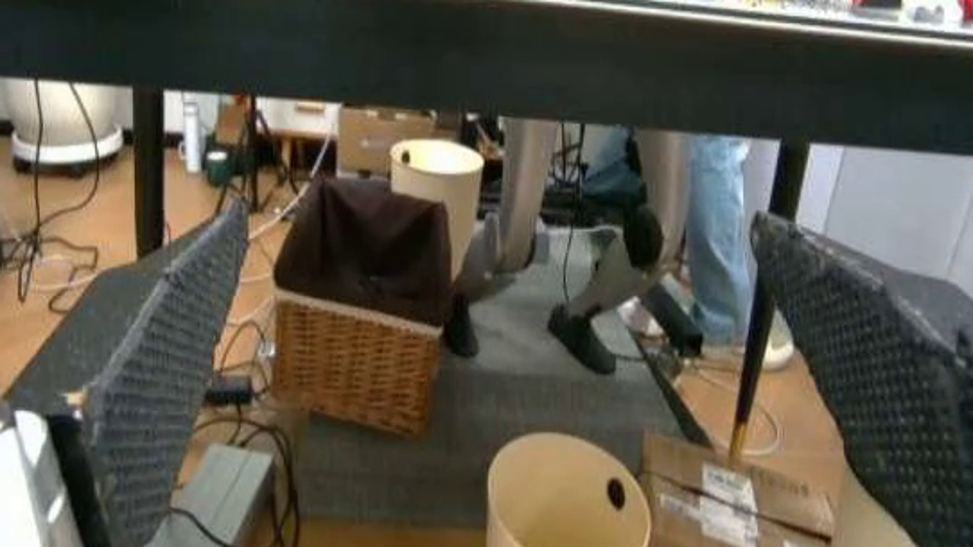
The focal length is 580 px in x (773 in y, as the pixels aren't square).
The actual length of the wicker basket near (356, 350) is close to 0.295 meters.
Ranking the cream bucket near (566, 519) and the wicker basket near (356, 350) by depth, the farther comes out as the wicker basket.
